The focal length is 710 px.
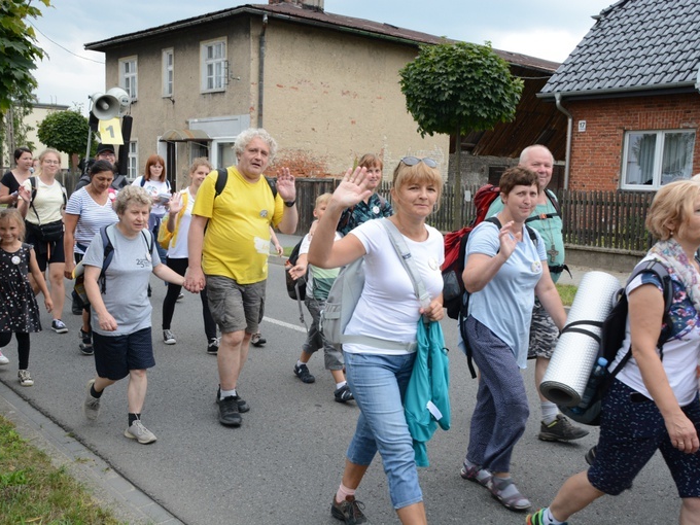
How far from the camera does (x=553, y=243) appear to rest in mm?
4595

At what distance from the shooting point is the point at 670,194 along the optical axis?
115 inches

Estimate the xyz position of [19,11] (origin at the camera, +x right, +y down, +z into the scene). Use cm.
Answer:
(-219, -166, 470)

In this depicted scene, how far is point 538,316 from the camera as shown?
460 centimetres

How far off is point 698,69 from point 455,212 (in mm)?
5775

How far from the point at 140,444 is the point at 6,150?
182 feet

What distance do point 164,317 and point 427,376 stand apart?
15.5 ft

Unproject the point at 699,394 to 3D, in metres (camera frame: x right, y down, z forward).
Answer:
(1.39, 0.53, 2.85)

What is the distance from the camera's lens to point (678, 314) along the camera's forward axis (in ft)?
9.14

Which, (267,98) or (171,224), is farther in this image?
(267,98)

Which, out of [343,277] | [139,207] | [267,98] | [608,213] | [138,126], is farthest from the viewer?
[138,126]

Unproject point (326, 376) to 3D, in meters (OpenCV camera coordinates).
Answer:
(-0.20, 1.00, 6.29)

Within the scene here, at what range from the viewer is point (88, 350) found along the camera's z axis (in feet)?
22.3

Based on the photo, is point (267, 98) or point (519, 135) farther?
point (519, 135)

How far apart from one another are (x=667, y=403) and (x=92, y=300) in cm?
337

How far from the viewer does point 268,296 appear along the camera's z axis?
10.1m

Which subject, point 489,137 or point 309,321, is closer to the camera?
point 309,321

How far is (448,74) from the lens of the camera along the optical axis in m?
15.0

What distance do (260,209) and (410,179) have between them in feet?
6.61

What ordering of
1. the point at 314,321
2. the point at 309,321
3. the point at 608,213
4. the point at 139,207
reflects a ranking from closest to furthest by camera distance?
the point at 139,207, the point at 314,321, the point at 309,321, the point at 608,213

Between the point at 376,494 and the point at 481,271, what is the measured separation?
1.39 metres

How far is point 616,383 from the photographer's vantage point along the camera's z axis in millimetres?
2928

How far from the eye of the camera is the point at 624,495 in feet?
13.0
